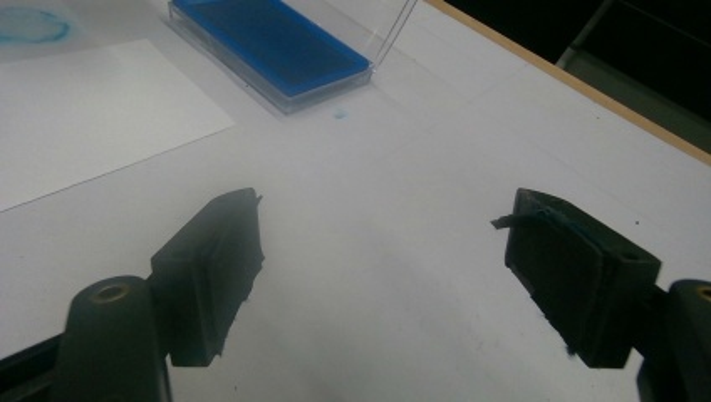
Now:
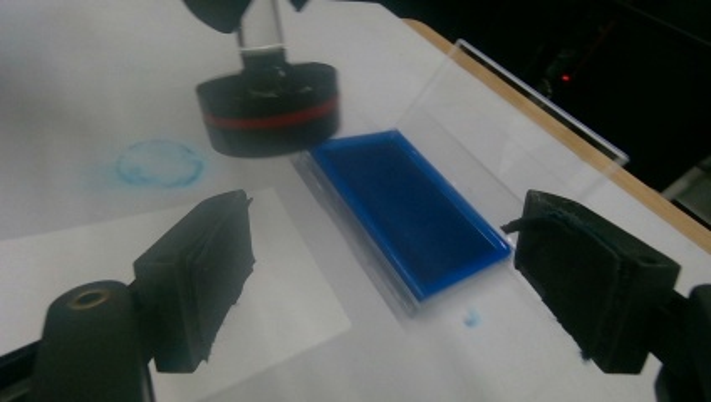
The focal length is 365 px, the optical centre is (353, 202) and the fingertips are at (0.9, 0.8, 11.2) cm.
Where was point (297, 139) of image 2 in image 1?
out of view
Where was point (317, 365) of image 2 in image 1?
[211, 151]
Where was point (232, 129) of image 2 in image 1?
out of view
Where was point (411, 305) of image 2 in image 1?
[283, 101]
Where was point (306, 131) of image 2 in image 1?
out of view
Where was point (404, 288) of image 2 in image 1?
[276, 91]
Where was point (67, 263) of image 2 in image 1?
out of view
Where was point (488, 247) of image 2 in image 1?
[350, 61]
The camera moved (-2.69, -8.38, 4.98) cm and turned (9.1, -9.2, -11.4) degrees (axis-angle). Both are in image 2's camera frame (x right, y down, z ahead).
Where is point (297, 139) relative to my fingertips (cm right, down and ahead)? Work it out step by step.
In image 1: out of view, so can't triangulate
Depth ~ 13.5 cm
Right of the camera = (x - centre x) * depth / focal length = (297 - 353) * 13.5 / 365 = -2.1 cm
Down from the camera = (y - centre y) * depth / focal length = (139 - 202) * 13.5 / 365 = -2.3 cm
Offset = (right, down, depth) - fingertips = (-2.1, -2.3, 13.5) - (0.9, 0.8, 11.2) = (-3.0, -3.1, 2.3) cm
Would the fingertips close on that exact spot? no
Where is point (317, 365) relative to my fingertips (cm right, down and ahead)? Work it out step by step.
In image 1: (211, 151)
Lens distortion: small
Corrected for the turn = (211, 151) rotated by (-9.1, 9.2, 11.4) degrees = (283, 190)
Disparity in y = 190 - 365 = -175 px
Pixels from centre = 190 - 202 = -12 px
Depth = (focal length * move down - pixels from centre * move ahead) / disparity = (365 * (-8.38) - (-12) * 4.98) / (-175) = (-3058.7 - (-59.76)) / (-175) = -2998.94 / (-175) = 17.1 cm
Right of the camera = (x - centre x) * depth / focal length = (317 - 353) * 17.1 / 365 = -1.7 cm
Down from the camera = (y - centre y) * depth / focal length = (365 - 202) * 17.1 / 365 = 7.6 cm
Offset = (right, down, depth) - fingertips = (-1.7, 7.6, 17.1) - (0.9, 0.8, 11.2) = (-2.6, 6.8, 5.9) cm
Would the fingertips close on that exact spot? no
